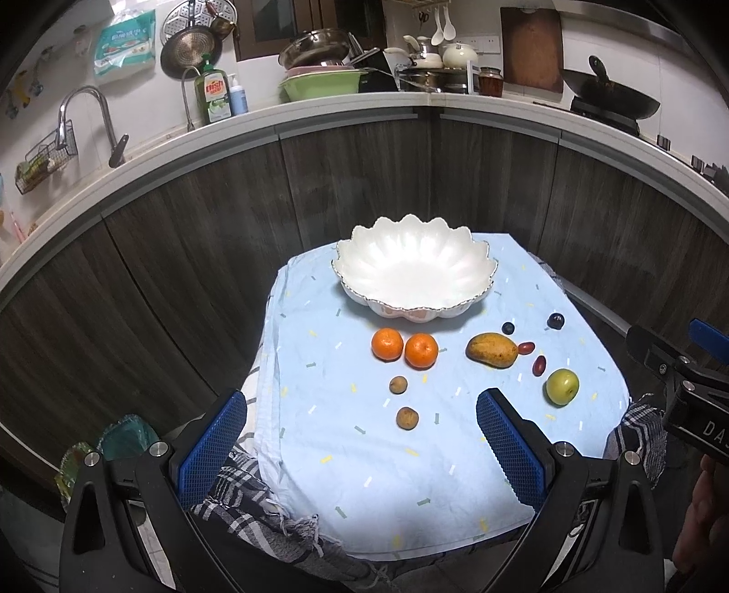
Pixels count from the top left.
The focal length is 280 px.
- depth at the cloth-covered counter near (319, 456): 11.6in
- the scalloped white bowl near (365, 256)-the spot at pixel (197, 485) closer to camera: the spot at pixel (197, 485)
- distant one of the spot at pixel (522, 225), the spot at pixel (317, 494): the spot at pixel (522, 225)
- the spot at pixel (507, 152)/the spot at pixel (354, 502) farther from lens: the spot at pixel (507, 152)
